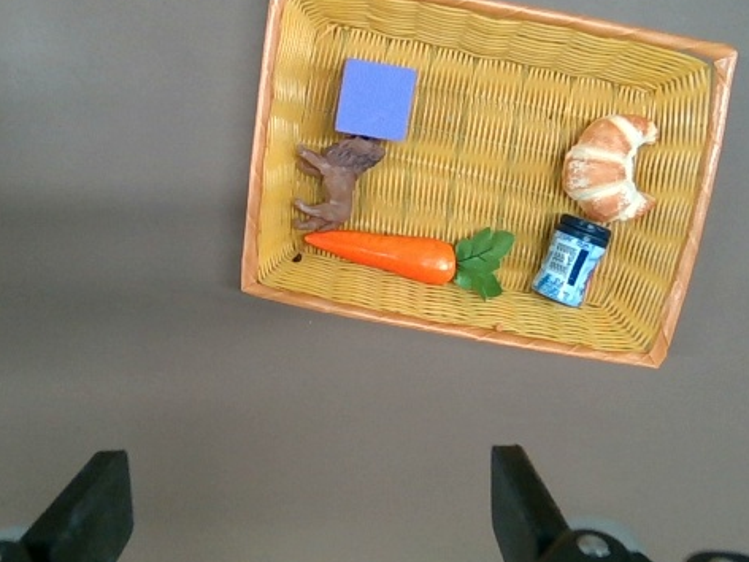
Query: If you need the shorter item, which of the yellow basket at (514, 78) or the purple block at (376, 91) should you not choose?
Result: the yellow basket
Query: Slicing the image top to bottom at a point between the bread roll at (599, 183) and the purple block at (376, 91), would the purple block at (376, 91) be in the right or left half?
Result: left
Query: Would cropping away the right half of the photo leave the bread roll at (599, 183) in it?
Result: no
